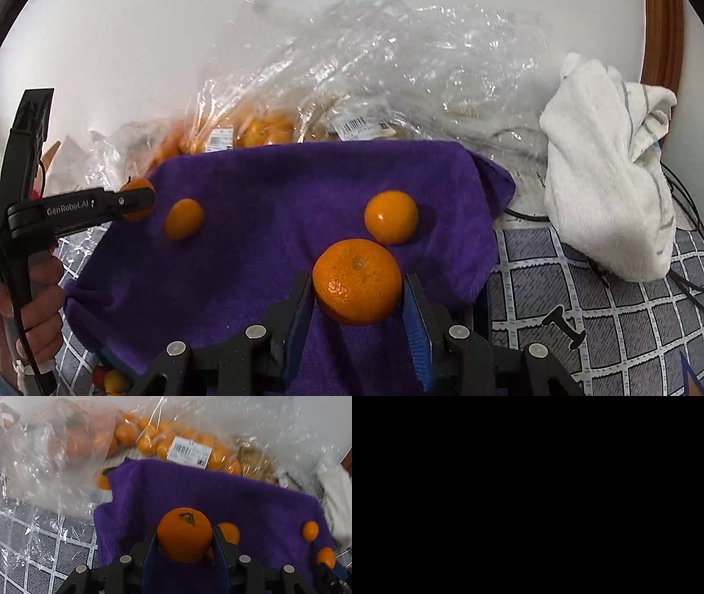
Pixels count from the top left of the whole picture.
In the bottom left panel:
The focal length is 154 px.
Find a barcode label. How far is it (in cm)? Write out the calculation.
Location: (187, 448)
Edge pixels: (170, 447), (209, 460)
Size in pixels = sqrt((209 - 170)^2 + (460 - 447)^2) = 41 px
Actual size ≈ 5.8 cm
Distance from the camera = focal length * actual size / size in pixels = 154 * 5.8 / 41 = 21.8 cm
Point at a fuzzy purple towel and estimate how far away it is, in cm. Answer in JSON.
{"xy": [212, 497], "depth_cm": 18.4}
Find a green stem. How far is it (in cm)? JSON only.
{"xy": [190, 518], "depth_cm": 10.4}
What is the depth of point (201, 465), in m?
0.212
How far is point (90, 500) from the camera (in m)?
0.136
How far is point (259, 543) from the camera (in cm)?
17.1
